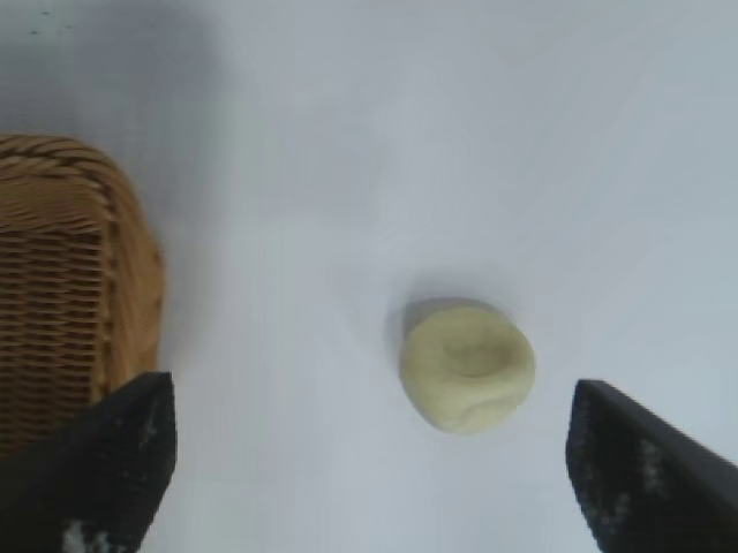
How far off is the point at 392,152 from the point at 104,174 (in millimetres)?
136

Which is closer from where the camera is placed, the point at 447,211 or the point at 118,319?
the point at 118,319

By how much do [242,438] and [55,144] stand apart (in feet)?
0.53

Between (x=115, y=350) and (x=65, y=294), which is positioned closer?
(x=115, y=350)

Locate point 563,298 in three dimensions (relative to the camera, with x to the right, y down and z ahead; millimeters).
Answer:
(92, 17, 286)

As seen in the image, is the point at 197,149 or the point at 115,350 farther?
the point at 197,149

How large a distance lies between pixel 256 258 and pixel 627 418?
0.23 metres

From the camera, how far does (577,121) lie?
0.29 meters

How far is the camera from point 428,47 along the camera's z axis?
11.81 inches

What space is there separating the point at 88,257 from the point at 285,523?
0.17 metres

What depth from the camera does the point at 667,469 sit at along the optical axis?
8.7cm

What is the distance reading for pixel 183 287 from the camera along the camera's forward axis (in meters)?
0.31

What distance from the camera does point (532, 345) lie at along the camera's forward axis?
11.27 inches

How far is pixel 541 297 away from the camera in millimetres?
287

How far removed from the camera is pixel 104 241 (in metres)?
0.22

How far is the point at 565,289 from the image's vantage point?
0.938 feet

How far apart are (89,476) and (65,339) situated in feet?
0.81

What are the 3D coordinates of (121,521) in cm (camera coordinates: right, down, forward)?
(-4.1, 4.2, 9.8)

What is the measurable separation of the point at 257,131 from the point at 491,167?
0.397ft

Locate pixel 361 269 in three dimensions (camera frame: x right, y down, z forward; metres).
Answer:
(-0.006, 0.003, 0.297)

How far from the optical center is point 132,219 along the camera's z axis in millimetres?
222
